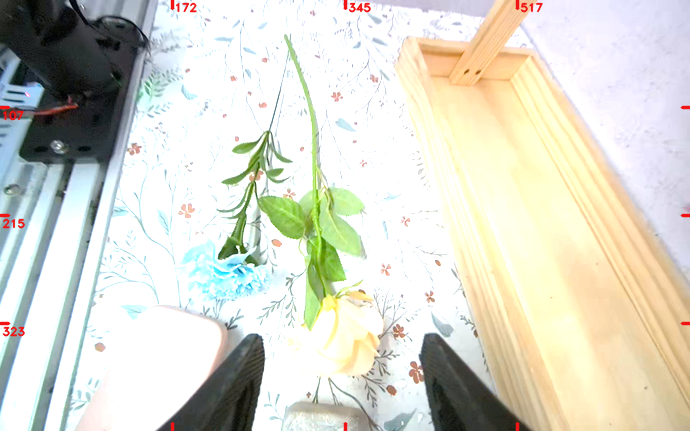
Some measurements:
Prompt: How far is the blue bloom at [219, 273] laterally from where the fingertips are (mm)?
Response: 94 mm left

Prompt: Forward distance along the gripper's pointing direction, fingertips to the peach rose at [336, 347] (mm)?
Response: 54 mm

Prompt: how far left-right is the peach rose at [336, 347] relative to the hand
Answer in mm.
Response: 5 mm left

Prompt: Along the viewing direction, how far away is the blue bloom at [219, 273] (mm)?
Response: 182 mm

